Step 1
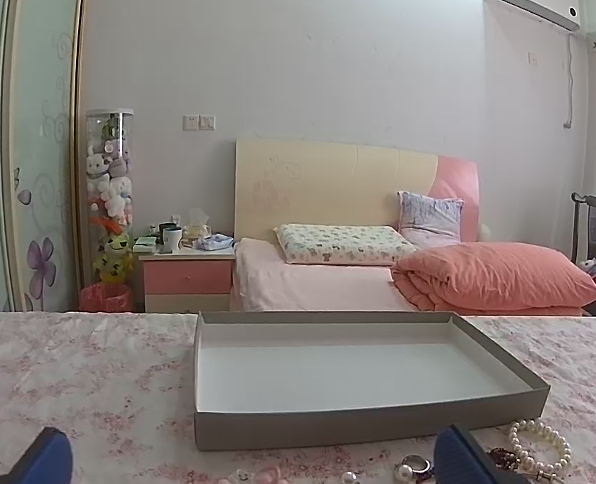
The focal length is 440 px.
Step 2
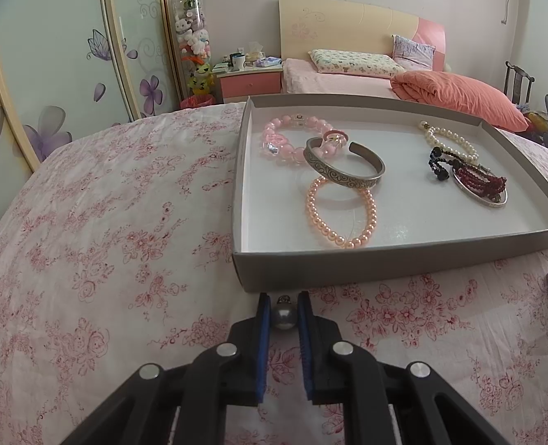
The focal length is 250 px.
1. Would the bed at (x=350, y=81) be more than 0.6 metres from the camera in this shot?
Yes
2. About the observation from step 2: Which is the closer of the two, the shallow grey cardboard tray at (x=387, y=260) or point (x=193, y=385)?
Point (x=193, y=385)
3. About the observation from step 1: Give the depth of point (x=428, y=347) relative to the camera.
Around 0.50 metres
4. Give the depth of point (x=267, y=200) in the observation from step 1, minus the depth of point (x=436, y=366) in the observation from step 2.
2.27 metres
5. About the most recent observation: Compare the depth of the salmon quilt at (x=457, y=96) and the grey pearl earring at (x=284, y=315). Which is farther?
The salmon quilt
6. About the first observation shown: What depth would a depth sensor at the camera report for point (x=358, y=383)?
Around 0.41 metres
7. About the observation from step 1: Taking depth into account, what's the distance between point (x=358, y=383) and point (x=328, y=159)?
Around 2.08 metres
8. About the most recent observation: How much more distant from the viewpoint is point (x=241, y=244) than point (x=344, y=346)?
Around 0.05 metres
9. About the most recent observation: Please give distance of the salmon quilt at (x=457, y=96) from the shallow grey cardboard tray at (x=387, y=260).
Around 1.21 metres
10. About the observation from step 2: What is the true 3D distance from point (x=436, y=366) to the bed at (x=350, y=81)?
Around 1.57 metres
